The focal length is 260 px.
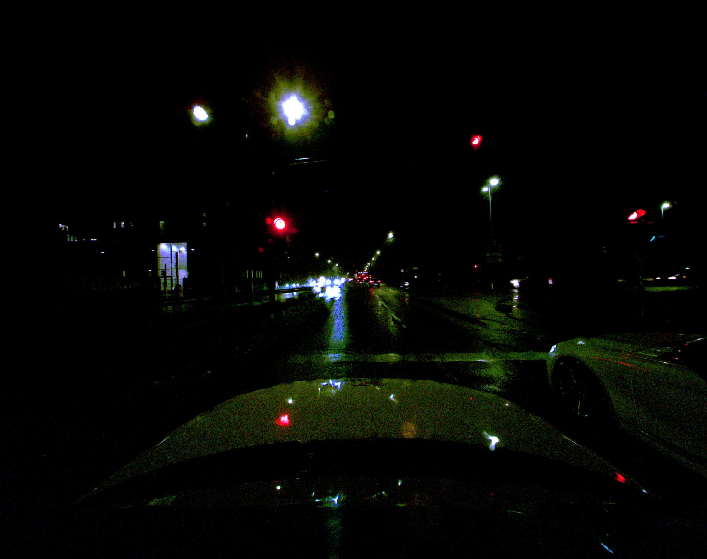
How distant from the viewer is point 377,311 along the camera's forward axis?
12.5m

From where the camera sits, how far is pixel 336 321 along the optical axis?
376 inches

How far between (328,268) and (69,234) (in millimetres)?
39267

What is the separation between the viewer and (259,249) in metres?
63.2

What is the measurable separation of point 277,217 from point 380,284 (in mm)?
33162

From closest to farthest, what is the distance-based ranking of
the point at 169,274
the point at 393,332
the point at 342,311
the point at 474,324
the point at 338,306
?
the point at 393,332, the point at 474,324, the point at 342,311, the point at 338,306, the point at 169,274

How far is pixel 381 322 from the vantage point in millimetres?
9205

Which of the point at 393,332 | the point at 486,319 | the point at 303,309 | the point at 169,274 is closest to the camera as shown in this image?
the point at 393,332

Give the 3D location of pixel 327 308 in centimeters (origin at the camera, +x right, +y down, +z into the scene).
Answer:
(-158, 155, 1377)

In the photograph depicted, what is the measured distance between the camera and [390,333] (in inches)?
292

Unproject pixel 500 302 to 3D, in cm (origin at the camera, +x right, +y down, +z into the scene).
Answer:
(819, 137, 1526)

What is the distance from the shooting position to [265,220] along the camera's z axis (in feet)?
28.7

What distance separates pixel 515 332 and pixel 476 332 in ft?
3.20

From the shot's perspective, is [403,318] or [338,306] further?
[338,306]

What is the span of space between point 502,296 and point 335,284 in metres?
27.6

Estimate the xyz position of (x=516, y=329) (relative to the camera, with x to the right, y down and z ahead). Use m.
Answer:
(4.49, 1.45, 7.54)

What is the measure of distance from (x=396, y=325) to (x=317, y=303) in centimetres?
653

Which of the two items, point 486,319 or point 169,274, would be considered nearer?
point 486,319

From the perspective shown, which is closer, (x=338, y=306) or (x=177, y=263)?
(x=338, y=306)

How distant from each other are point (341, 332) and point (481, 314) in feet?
20.6

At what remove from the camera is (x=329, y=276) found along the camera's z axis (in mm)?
42180

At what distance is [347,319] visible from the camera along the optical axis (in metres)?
10.1

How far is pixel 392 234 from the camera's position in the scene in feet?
175
